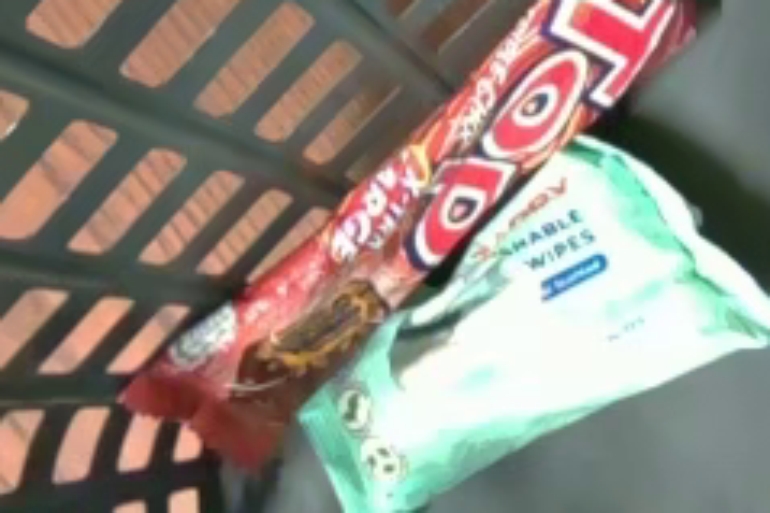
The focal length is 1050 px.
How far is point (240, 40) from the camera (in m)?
0.18
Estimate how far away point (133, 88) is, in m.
0.17
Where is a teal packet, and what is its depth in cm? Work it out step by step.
Position in the image: (600, 301)
Opposite edges: (310, 437), (696, 229)
Span in pixels = √((696 − 310)² + (437 − 229)²) = 438 px
Actual span ≈ 11.4 cm
Distance = focal length × actual span ÷ span in pixels = 1050 × 11.4 ÷ 438 = 27.3 cm
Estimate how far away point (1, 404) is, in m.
0.21
